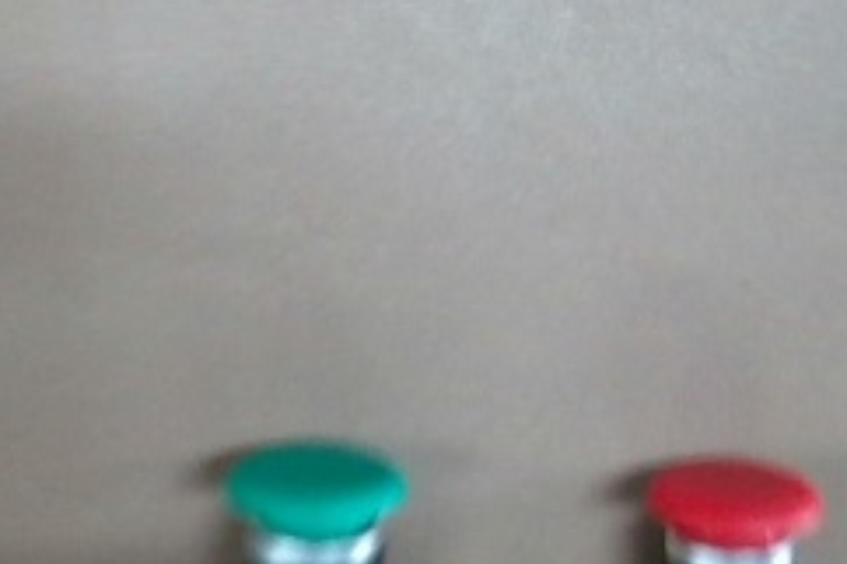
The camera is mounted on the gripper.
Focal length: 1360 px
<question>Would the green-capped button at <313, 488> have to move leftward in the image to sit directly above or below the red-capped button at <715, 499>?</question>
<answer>No.</answer>
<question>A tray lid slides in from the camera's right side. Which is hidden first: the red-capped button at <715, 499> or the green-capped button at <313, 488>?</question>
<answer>The red-capped button.</answer>
